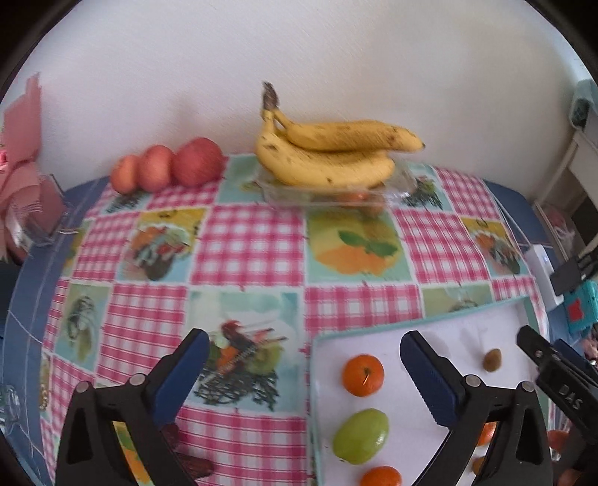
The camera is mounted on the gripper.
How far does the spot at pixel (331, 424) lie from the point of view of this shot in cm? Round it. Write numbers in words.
sixteen centimetres
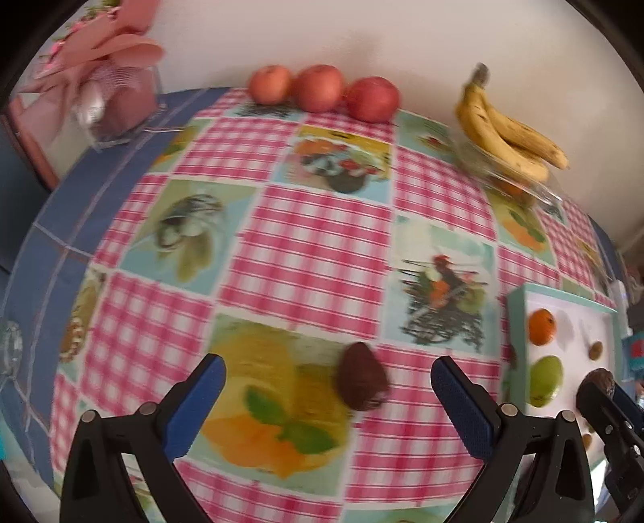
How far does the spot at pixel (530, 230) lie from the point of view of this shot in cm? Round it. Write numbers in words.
twenty-four centimetres
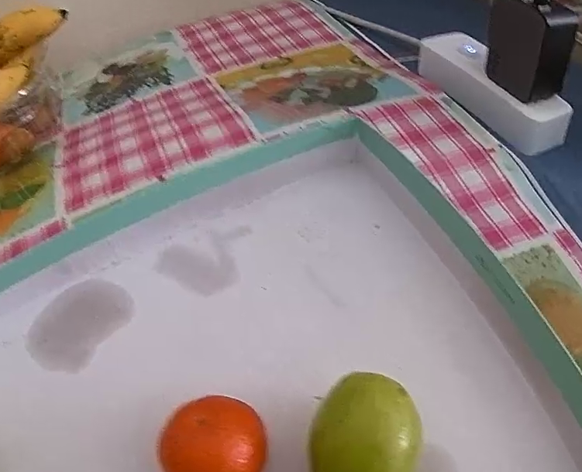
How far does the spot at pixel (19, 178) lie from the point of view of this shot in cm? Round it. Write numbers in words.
thirty-one centimetres
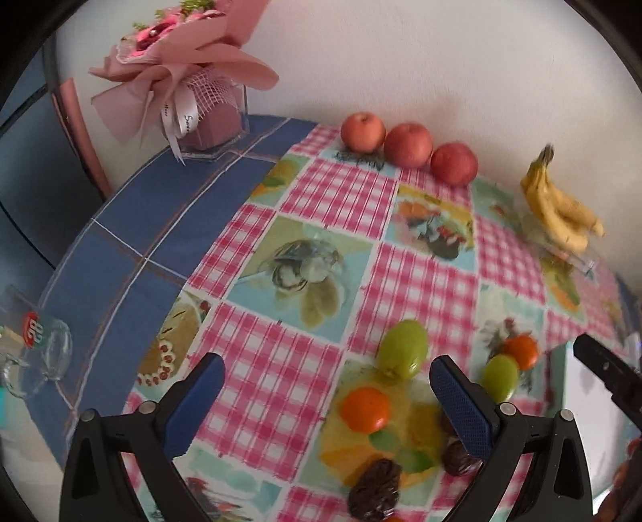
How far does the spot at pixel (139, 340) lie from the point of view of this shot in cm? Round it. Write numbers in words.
nineteen centimetres
